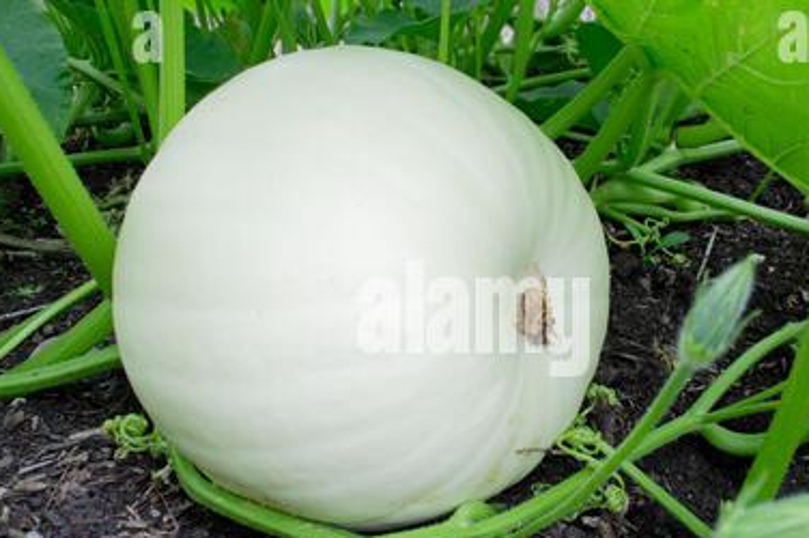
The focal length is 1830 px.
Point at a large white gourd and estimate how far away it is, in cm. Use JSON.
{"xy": [308, 267], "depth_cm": 95.0}
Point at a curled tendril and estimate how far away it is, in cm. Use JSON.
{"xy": [136, 435], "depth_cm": 107.7}
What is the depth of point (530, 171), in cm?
102.4
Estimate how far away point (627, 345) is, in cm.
122.8
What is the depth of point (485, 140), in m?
1.007
